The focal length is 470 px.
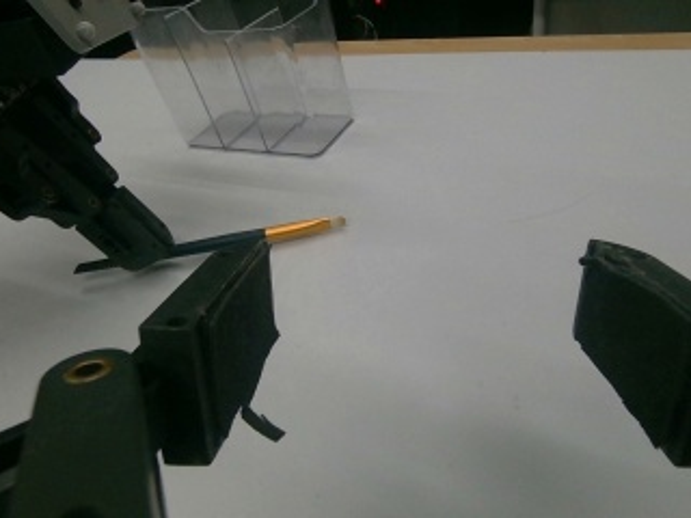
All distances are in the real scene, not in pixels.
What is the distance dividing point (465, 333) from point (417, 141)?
16.4 centimetres

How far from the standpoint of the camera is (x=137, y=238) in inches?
9.82

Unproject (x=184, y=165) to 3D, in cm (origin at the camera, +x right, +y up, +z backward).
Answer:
(-11.8, 7.0, -36.0)

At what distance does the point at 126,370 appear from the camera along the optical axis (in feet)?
0.224

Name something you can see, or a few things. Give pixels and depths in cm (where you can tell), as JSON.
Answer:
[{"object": "pencil", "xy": [255, 234]}, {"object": "holder", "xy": [255, 74], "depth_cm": 29.6}]

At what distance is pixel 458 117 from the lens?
12.81 inches

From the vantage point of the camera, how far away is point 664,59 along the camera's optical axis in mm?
325

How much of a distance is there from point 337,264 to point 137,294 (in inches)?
4.30

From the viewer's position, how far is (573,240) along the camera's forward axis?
21.4 cm

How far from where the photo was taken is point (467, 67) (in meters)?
0.384

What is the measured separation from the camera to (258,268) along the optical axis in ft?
0.314

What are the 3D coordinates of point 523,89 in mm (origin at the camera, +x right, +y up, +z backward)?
(132, 125, -335)

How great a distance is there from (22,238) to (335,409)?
0.870 ft

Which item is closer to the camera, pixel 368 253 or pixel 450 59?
pixel 368 253

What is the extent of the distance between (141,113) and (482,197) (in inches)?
13.88

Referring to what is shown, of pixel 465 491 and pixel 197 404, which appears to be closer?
pixel 197 404

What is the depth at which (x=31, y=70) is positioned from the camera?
0.189m

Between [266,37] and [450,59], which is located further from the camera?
[450,59]
